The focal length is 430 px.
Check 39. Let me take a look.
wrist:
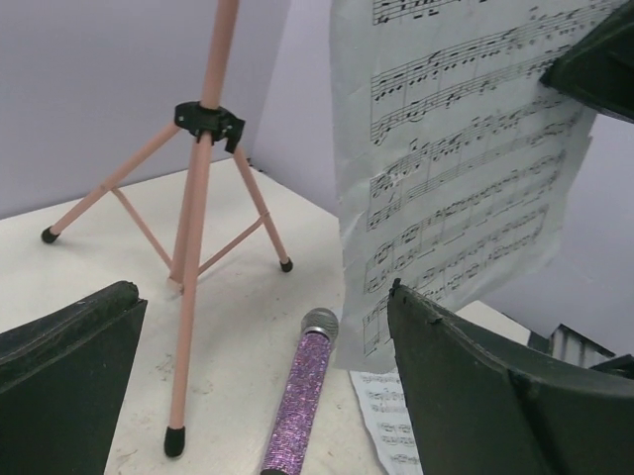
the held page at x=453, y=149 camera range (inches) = 9
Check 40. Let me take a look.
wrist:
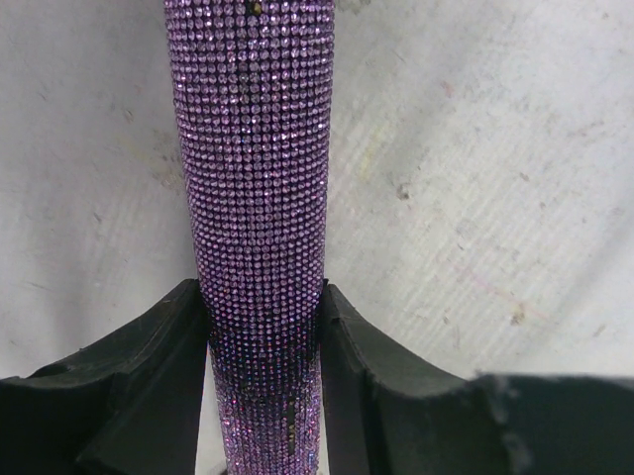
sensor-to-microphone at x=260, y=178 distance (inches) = 4
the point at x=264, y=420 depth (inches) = 6
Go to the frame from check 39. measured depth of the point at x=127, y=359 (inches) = 5
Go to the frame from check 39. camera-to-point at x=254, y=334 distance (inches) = 22
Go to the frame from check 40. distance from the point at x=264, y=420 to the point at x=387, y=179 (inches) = 4
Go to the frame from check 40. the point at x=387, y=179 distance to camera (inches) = 6
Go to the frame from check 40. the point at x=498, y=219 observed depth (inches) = 7
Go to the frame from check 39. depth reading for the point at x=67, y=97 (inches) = 23
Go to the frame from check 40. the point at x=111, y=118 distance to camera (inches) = 5
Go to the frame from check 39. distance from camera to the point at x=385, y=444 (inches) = 19
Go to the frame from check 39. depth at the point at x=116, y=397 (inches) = 5
